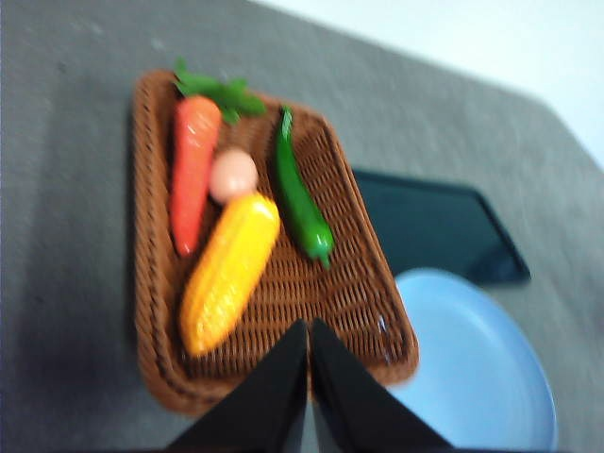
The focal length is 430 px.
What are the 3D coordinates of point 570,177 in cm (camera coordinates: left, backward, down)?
(-51.9, -85.7, -9.8)

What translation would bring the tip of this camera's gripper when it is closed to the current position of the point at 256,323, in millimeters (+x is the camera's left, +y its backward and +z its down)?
(42, -212, 46)

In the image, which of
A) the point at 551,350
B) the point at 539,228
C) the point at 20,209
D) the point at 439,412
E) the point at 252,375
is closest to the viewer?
the point at 252,375

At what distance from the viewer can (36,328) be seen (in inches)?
10.86

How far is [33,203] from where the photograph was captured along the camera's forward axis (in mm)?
325

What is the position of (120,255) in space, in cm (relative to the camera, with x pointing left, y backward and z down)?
(14.5, -33.1, 2.2)

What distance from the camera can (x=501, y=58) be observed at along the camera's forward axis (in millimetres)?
949

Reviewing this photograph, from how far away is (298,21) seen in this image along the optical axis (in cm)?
72.4

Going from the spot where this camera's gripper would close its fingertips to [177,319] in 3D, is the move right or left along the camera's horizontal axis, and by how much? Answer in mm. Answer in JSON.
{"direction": "left", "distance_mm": 93}

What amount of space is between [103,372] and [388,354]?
0.199 meters

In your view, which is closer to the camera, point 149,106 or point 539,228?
point 149,106

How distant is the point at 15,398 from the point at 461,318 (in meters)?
0.393

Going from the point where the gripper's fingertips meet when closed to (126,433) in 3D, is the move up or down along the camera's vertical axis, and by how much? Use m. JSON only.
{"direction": "down", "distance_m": 0.097}

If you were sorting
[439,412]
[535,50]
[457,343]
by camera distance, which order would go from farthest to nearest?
[535,50]
[457,343]
[439,412]

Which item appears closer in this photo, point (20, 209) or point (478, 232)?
point (20, 209)

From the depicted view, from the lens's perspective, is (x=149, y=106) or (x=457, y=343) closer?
(x=149, y=106)

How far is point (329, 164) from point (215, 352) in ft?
0.706

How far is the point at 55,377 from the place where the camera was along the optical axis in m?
0.265

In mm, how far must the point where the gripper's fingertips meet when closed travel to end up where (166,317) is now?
186

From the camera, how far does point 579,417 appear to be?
45.7 cm

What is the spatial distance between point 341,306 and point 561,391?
11.36 inches

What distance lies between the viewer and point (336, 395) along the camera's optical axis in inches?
3.18

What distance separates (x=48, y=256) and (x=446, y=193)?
48.4 cm

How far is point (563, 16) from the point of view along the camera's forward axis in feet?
2.919

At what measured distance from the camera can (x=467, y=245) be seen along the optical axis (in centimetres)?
54.6

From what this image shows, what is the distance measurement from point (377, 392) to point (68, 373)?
0.256 metres

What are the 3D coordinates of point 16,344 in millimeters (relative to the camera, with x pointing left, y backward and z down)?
(181, -266, 73)
